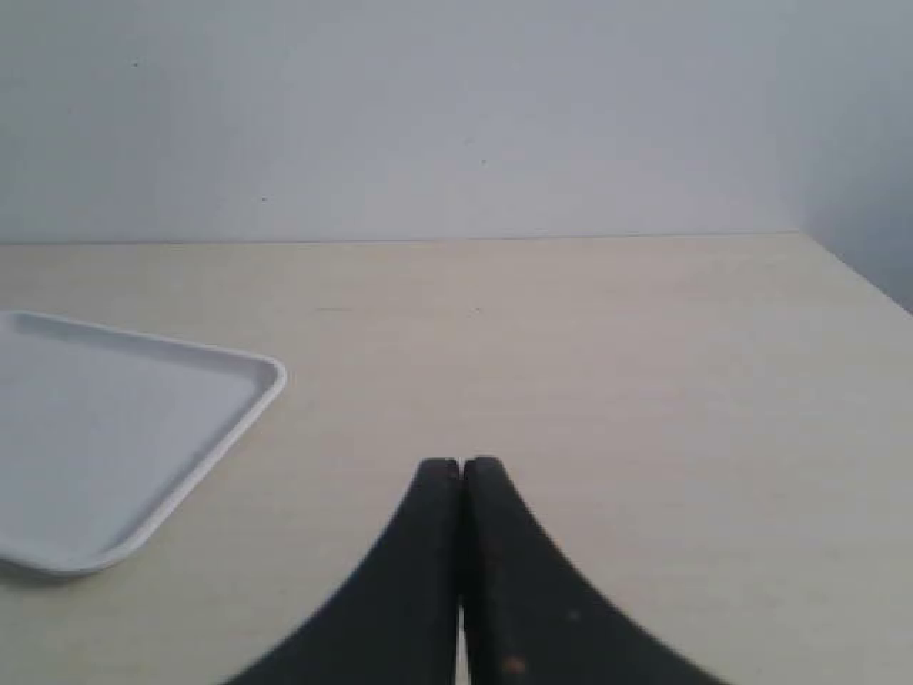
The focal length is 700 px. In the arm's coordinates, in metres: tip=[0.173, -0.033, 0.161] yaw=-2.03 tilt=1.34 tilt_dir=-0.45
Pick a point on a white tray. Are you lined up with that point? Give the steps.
White tray: at (123, 413)
Where the gripper would land if it went straight down: below the picture
Gap right in the picture ≈ -0.203 m
Gap up in the picture ≈ 0.255 m
Picture right, in the arm's axes = (cos(yaw), sin(yaw)) = (cos(-2.03), sin(-2.03)) = (-0.443, -0.896)
Picture up, in the arm's axes = (-sin(yaw), cos(yaw)) = (0.896, -0.443)
Move = gap right * picture right + gap up * picture up = -0.203 * (-0.443, -0.896) + 0.255 * (0.896, -0.443) = (0.318, 0.069) m
Goal = tip + move = (0.173, -0.033) + (0.318, 0.069) = (0.491, 0.036) m
Length of the move = sqrt(0.318^2 + 0.069^2) = 0.325 m
Lined up (within 0.02 m)? 0.325 >= 0.02, so no
